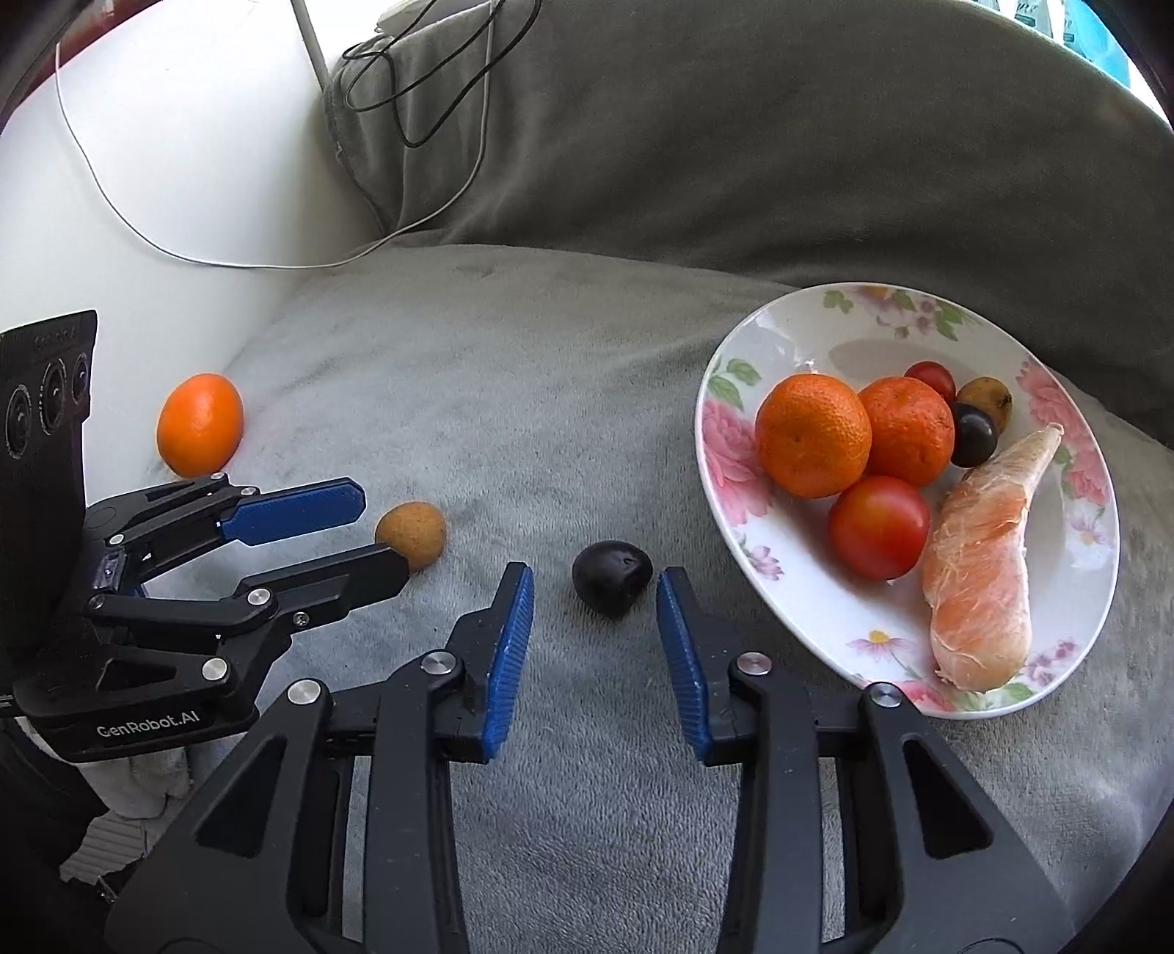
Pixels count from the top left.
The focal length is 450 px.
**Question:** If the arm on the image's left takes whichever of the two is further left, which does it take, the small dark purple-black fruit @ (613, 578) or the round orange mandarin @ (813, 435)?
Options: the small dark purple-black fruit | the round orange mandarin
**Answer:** the small dark purple-black fruit

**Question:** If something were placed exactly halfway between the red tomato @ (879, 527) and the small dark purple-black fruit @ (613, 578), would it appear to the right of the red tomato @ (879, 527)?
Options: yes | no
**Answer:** no

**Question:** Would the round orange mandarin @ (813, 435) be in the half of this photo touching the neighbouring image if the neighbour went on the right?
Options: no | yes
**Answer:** yes

